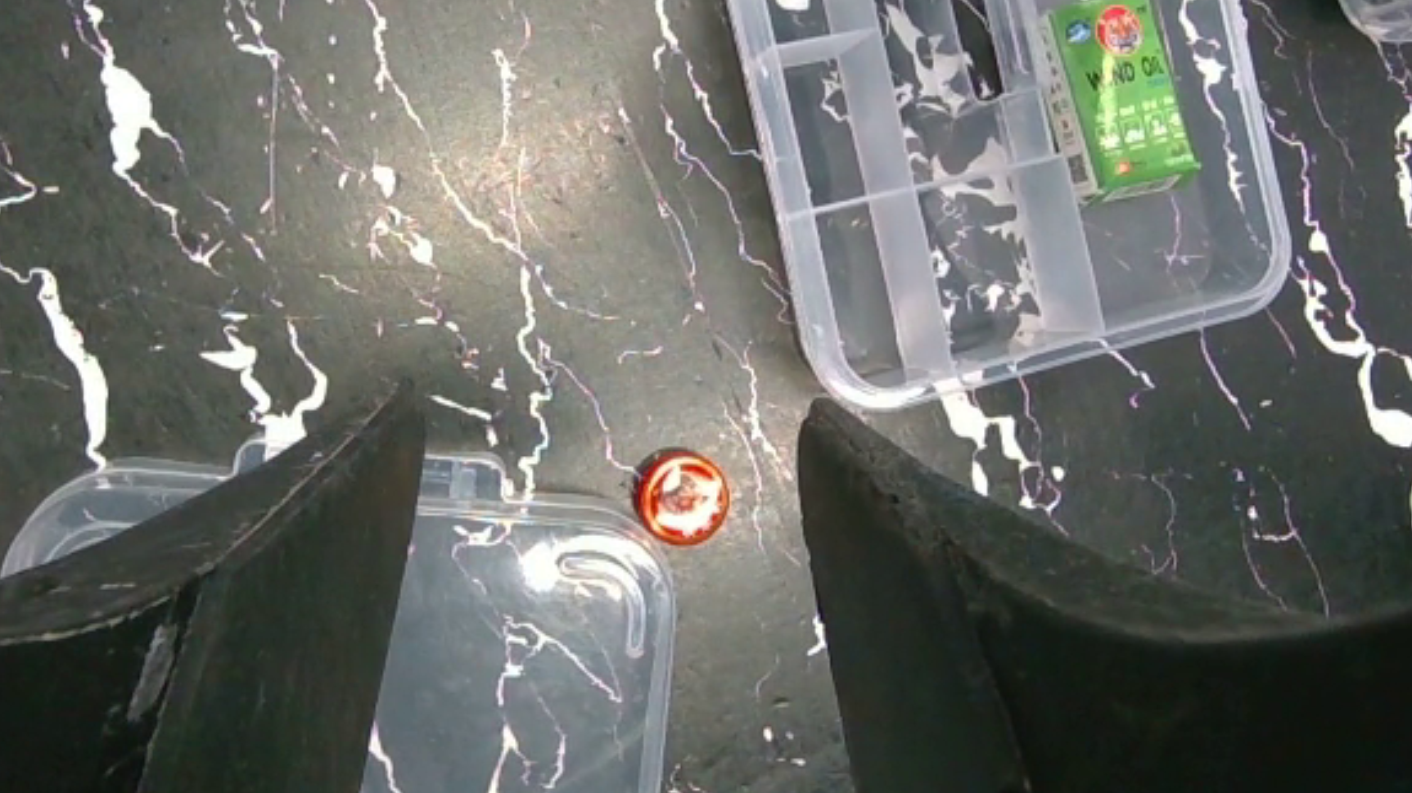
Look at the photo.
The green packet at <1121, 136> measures 1.4 inches across.
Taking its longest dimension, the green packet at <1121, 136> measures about 2.3 inches.
